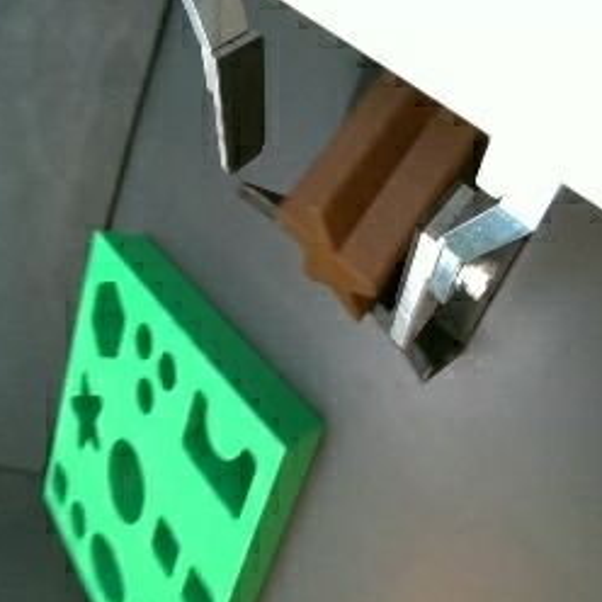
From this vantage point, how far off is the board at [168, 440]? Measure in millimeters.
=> It's about 277 millimeters away.
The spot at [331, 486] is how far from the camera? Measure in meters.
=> About 0.262 meters from the camera.
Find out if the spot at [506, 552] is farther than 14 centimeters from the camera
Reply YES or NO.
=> YES
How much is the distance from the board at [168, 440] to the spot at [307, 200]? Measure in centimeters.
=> I get 18.7 centimeters.
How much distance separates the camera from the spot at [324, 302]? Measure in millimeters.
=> 263 millimeters from the camera.
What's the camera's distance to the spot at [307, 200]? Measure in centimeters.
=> Around 16.4 centimeters.
